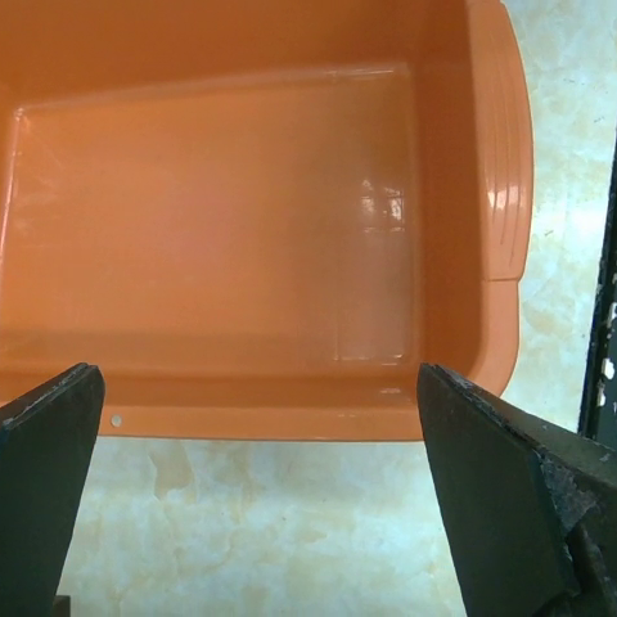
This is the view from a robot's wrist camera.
Sideways move to line up with the orange bin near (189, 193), please. Left: 0.049 metres.
Estimate how far from the lens the orange bin is. 0.402 metres.
